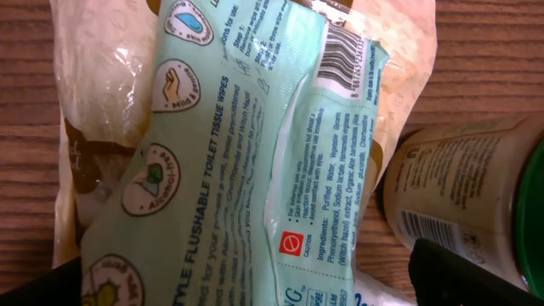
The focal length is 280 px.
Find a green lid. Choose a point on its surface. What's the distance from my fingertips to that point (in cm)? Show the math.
Where the fingertips would meet: at (270, 251), depth ≈ 9.5 cm
Green lid: at (529, 212), depth ≈ 7.2 cm
Forward = object depth - fingertip depth = 7.2 - 9.5 = -2.3 cm
Right of the fingertips ≈ 6.9 cm
Down from the fingertips ≈ -1.8 cm
Distance = sqrt(forward^2 + right^2 + down^2) = sqrt((-2.3)^2 + 6.9^2 + (-1.8)^2) = 7.5 cm
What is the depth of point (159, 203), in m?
0.06
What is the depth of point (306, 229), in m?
0.10
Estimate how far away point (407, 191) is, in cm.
11.4
